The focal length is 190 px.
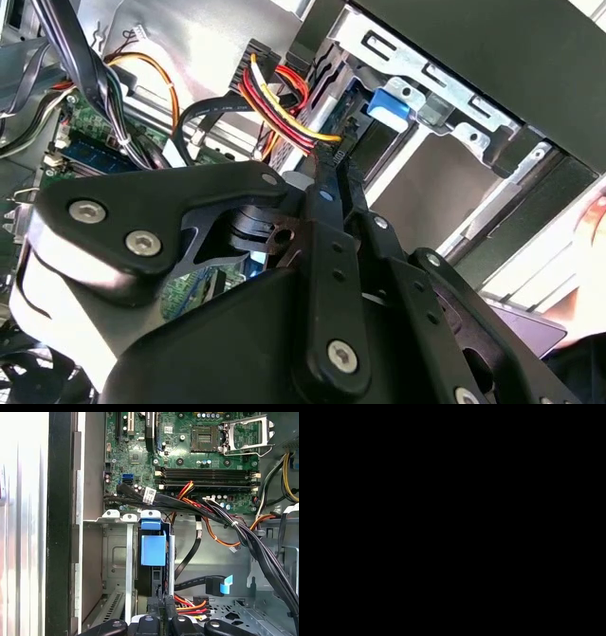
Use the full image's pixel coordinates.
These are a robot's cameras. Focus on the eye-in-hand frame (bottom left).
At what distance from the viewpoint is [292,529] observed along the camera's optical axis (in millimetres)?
224

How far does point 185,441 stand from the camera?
30.7cm

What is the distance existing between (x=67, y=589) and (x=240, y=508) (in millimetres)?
273

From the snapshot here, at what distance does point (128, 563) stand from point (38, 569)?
0.236 meters

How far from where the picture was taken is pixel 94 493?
262 mm

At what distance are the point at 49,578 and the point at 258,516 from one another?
0.938ft

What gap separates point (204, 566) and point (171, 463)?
17.8cm

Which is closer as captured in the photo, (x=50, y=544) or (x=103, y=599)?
(x=50, y=544)

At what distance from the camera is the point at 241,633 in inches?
3.81

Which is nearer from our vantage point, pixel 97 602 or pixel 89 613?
pixel 89 613

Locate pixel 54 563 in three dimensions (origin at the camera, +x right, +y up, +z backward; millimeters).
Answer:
(-75, -31, -149)

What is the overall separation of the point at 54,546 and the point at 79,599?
0.048 meters

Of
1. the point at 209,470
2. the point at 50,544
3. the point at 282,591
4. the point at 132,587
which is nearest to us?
the point at 50,544

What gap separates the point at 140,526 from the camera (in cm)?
17.3

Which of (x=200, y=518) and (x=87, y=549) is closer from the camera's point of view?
(x=87, y=549)

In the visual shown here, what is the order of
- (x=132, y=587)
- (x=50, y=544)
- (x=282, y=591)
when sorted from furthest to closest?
(x=282, y=591), (x=132, y=587), (x=50, y=544)

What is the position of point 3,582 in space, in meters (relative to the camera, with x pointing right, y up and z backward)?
(-0.252, -0.102, -0.325)

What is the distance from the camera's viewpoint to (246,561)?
0.320 m

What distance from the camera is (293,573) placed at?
0.756 feet

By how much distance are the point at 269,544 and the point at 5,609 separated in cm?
43.5

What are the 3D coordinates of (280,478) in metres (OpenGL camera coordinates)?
(0.212, 0.073, -0.308)

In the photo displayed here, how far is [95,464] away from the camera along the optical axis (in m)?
0.261

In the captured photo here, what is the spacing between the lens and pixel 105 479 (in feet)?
0.996
